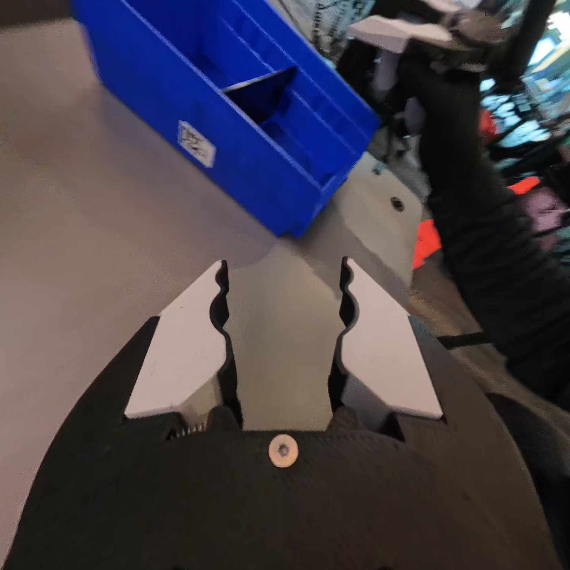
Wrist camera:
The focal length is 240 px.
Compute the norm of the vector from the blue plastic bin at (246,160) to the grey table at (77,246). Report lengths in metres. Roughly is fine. 0.17 m
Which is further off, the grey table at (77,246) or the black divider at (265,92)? The black divider is deeper.
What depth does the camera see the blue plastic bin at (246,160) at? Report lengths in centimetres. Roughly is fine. Its depth is about 24 cm.
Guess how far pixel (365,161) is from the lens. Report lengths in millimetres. About 482 mm.
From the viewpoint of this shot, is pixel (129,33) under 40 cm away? yes
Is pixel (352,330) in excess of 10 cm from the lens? no
